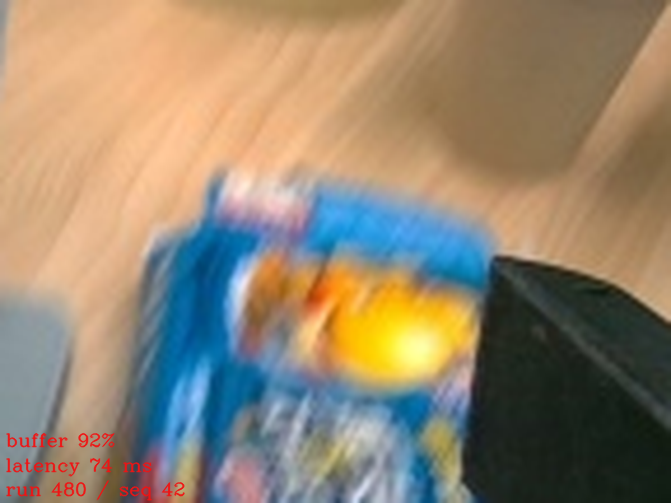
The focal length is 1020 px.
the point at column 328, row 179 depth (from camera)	0.374 m
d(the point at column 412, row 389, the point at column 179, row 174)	0.142 m
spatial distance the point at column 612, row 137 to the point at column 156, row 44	0.184 m
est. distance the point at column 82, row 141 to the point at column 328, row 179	0.090 m
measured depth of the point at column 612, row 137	0.426 m
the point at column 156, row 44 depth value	0.423 m
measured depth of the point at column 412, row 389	0.255 m
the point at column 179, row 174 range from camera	0.360 m
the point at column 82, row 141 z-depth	0.364 m
